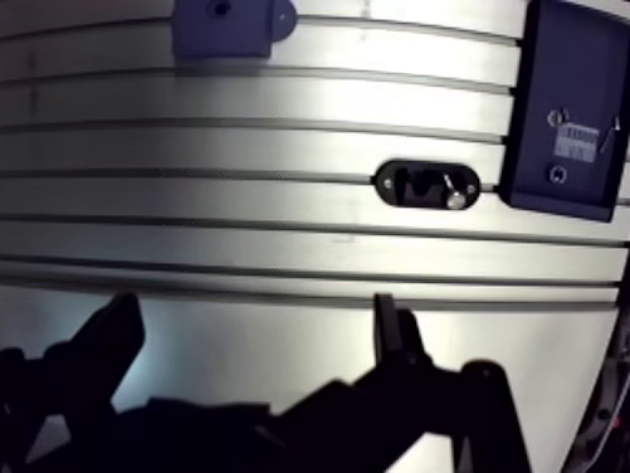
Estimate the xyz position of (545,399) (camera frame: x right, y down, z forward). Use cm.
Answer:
(28.4, 20.2, 52.5)

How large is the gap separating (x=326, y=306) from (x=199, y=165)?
191 mm

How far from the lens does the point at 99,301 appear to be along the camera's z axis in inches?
19.30

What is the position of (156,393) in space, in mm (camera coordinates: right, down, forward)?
(-190, 184, 531)

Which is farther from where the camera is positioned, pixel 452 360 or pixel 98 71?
pixel 452 360

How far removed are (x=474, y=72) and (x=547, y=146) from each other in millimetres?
105

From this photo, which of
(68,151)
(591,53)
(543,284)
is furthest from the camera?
(543,284)

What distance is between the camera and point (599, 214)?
43.5cm

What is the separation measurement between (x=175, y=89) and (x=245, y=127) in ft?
0.26

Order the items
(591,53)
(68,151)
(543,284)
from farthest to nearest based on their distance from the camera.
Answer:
(543,284)
(68,151)
(591,53)

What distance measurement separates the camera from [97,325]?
0.466ft

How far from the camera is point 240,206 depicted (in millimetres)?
471

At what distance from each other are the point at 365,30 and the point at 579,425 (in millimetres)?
563

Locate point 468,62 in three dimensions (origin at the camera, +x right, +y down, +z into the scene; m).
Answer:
(0.144, -0.167, 0.422)

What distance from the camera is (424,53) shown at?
1.381ft

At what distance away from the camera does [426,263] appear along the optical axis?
0.48m

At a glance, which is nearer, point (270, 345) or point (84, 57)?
point (84, 57)

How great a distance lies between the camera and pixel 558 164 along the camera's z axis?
0.44 meters

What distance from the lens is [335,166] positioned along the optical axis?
0.46m

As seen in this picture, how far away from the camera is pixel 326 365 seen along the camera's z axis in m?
0.52

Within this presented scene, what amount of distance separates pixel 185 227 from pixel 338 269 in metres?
0.16

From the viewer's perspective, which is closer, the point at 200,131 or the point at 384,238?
the point at 200,131

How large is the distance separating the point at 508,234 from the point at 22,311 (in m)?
0.57
